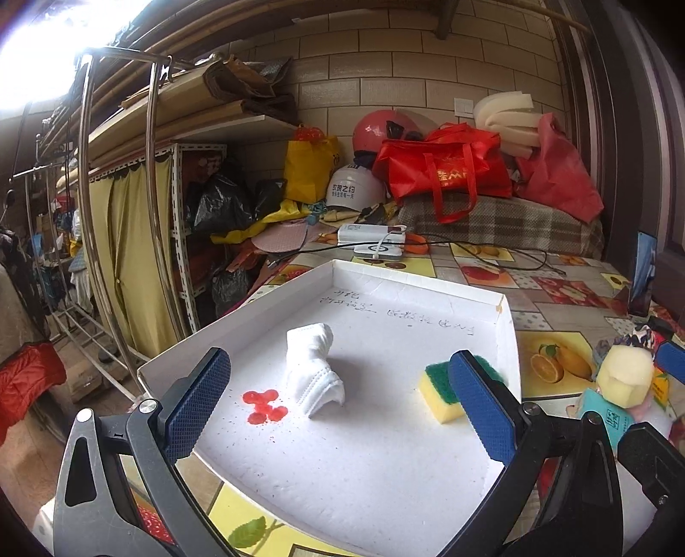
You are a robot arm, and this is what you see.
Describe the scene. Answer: A two-jawed gripper reaches over a shallow white tray holding a bundled white cloth, some small red discs and a green and yellow sponge. The tray sits on a table with a colourful fruit-patterned cover. Behind it are bags, helmets and a tiled wall, with metal racks and a yellowish curtain to the left.
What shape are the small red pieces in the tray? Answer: Round, flat discs
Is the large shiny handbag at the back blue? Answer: No, the large shiny handbag at the back is red.
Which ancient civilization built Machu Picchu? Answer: The Inca
Which is nearer to us in this shot, the rolled white cloth @ x=315, y=369 or the white tray @ x=411, y=281? Answer: The rolled white cloth.
What's the range from the camera to point x=255, y=76? Give it in millimetres. Answer: About 659 millimetres.
Depth-wise, how much farther is point x=284, y=67 than point x=256, y=306? Give it in millimetres. Answer: About 569 millimetres.
How far from the camera would you say point x=162, y=141 is? Give it in millimetres. Answer: About 667 millimetres.
